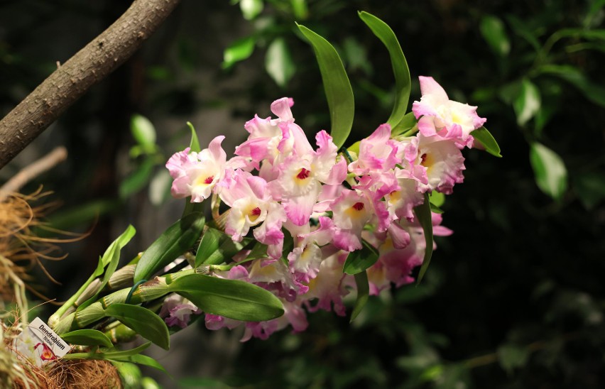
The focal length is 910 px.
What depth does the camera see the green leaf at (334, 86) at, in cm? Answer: 93.8 cm
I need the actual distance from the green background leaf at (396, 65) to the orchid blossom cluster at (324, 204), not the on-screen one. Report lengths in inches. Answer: 6.6 in
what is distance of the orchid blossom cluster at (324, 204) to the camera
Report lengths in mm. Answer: 897 mm
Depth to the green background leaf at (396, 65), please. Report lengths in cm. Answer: 94.0 cm
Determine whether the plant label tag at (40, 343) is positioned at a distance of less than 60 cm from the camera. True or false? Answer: False
